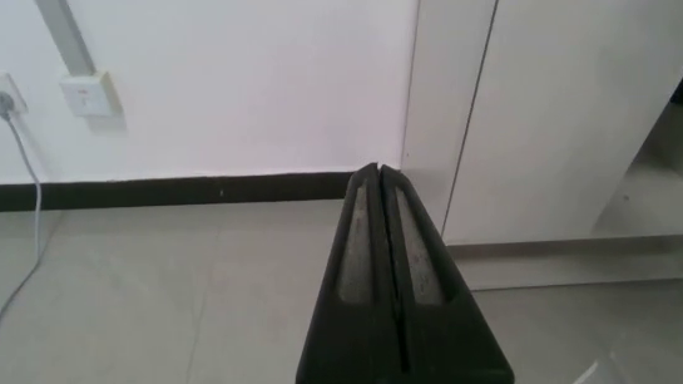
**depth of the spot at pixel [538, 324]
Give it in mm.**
About 495 mm

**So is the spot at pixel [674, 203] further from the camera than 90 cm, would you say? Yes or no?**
No

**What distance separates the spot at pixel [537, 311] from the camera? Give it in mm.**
About 507 mm

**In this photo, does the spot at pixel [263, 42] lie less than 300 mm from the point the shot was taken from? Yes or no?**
No

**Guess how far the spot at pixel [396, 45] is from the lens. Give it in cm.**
About 49.3 cm

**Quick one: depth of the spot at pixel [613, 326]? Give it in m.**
About 0.495 m

